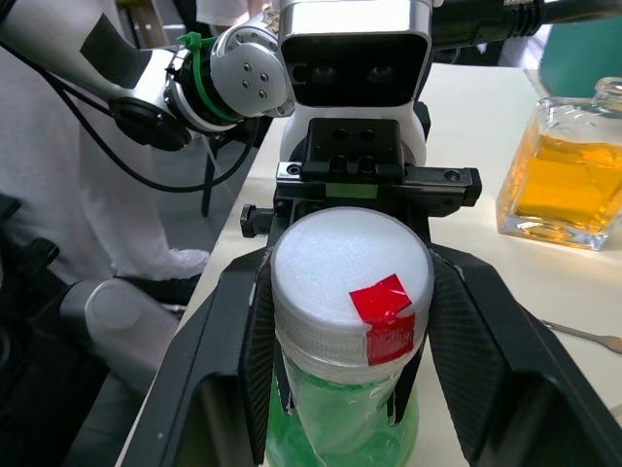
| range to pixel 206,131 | 29.2cm. |
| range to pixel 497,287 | 6.9cm. |
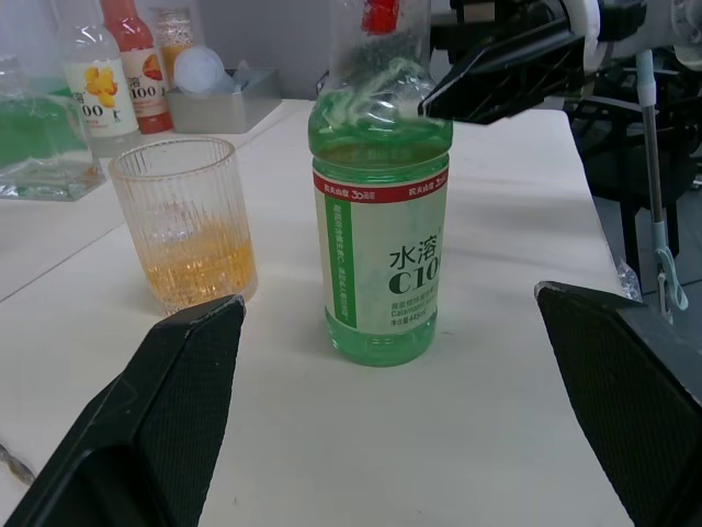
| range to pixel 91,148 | 43.3cm. |
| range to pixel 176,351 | 6.9cm. |
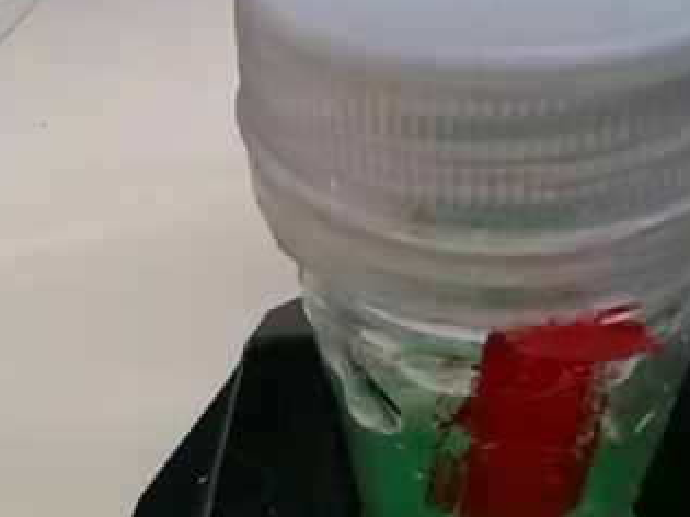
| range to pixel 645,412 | 6.2cm. |
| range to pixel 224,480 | 6.2cm. |
